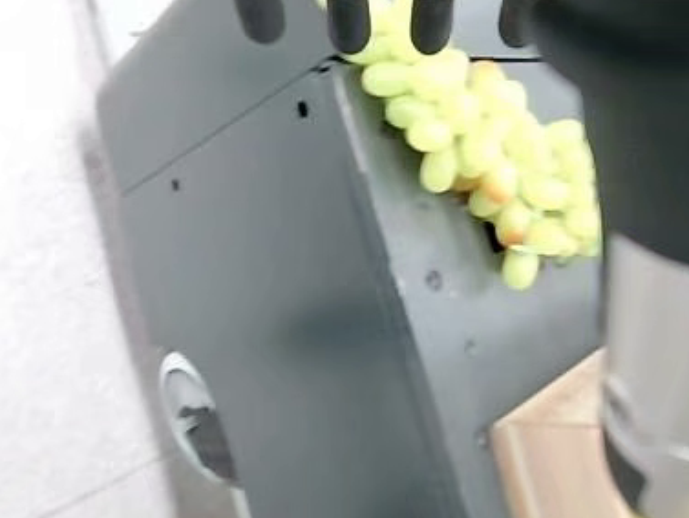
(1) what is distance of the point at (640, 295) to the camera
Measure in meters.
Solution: 0.069 meters
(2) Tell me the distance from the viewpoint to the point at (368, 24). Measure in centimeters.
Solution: 16.0 centimeters
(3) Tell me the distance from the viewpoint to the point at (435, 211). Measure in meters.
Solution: 0.347 meters
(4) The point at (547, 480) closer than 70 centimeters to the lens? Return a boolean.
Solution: true
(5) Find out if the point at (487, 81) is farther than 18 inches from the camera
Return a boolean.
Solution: false
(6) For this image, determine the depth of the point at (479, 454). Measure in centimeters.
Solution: 32.6 centimeters
